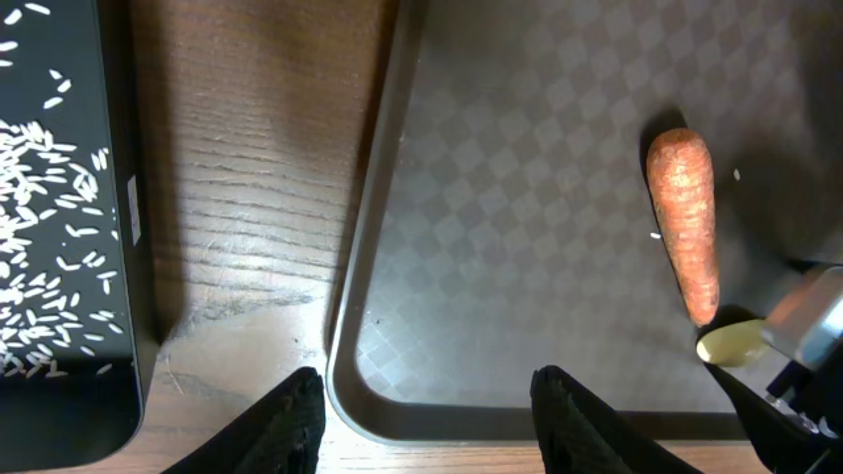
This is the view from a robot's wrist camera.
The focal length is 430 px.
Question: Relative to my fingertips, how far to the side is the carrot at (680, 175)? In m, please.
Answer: About 0.116 m right.

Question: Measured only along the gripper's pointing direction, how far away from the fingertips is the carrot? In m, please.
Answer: Approximately 0.113 m.

